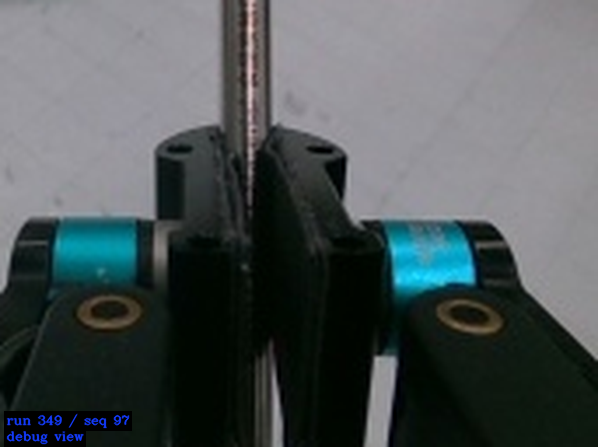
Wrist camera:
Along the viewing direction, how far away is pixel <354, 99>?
The scene depth at pixel <354, 99> is 0.251 m.
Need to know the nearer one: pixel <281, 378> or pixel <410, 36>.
Of pixel <281, 378> and pixel <410, 36>, the lower depth value goes to pixel <281, 378>.
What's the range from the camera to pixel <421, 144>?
Pixel <421, 144> is at a depth of 0.248 m.
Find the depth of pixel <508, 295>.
Pixel <508, 295> appears at a camera distance of 0.084 m.
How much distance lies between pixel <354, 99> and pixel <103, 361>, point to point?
The estimated distance from pixel <103, 361> to pixel <354, 99> is 0.199 m.
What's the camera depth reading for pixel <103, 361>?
The z-distance from the camera to pixel <103, 361> is 0.063 m.
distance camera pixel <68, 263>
Relative to the camera, pixel <68, 263> sits at a depth of 0.078 m.
